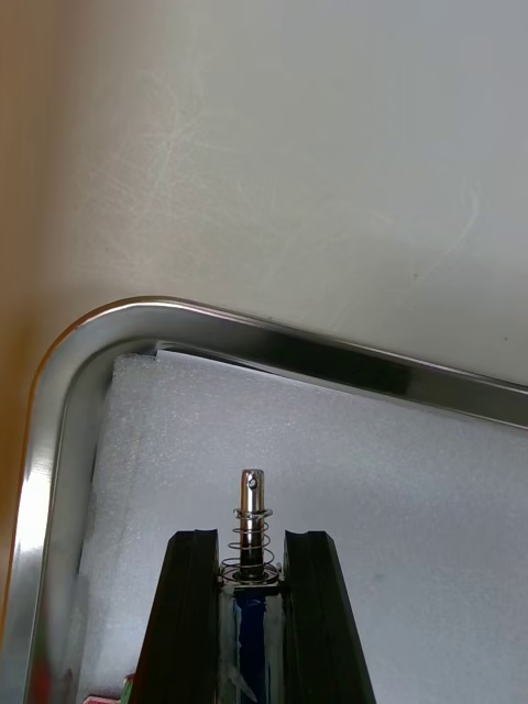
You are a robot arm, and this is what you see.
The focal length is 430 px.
Point (101, 165): more than 0.1 m from the lens or not?
Yes
Estimate how far from the lens point (284, 487) is.
0.153 m
Is point (435, 162) in excess of 0.33 m from the lens?
No
Which lies at a shorter distance from the camera: point (78, 680) or point (407, 420)?
Point (407, 420)
